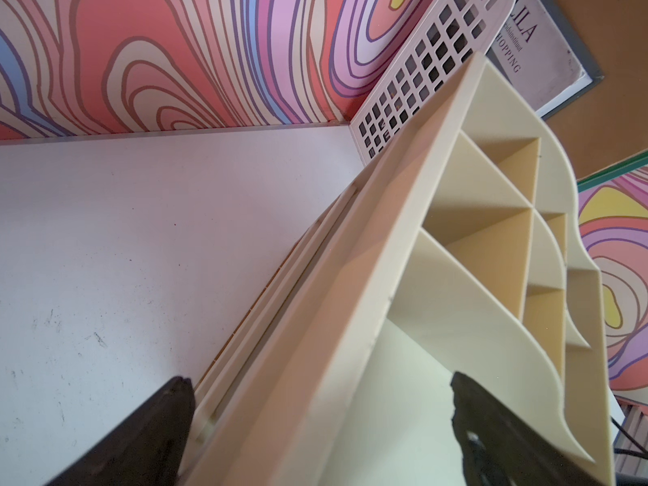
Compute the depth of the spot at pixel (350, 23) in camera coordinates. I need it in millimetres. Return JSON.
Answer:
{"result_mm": 350}
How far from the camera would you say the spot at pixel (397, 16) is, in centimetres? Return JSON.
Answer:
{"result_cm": 37.1}
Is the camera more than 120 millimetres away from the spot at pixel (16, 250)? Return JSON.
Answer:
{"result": true}
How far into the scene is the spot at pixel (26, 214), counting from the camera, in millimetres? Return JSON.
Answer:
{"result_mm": 260}
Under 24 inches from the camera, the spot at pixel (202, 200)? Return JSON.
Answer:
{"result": true}
